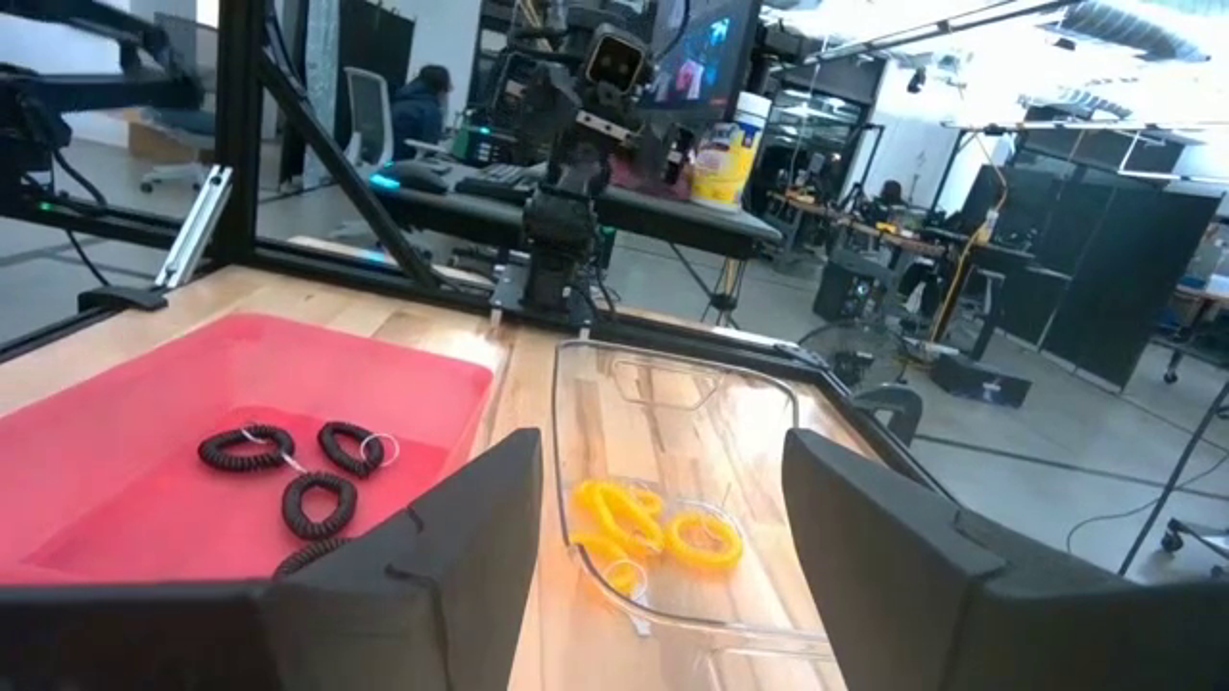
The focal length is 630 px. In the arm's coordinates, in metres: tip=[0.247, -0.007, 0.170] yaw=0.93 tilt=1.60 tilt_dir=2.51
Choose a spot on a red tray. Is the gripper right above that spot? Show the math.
Red tray: pixel (125, 515)
Going straight down, the gripper lands: below the picture
Gap right in the picture ≈ -0.223 m
Gap up in the picture ≈ 0.175 m
Picture right, in the arm's axes = (cos(yaw), sin(yaw)) = (cos(0.93), sin(0.93)) = (0.598, 0.802)
Picture up, in the arm's axes = (-sin(yaw), cos(yaw)) = (-0.802, 0.598)
Move = gap right × picture right + gap up × picture up = -0.223 × (0.598, 0.802) + 0.175 × (-0.802, 0.598) = (-0.274, -0.074) m
Goal = tip + move = (0.247, -0.007) + (-0.274, -0.074) = (-0.027, -0.081) m
Distance to move = √((-0.274)² + (-0.074)²) = 0.284 m
Lined up (within 0.02 m)? 0.284 ≥ 0.02, so no
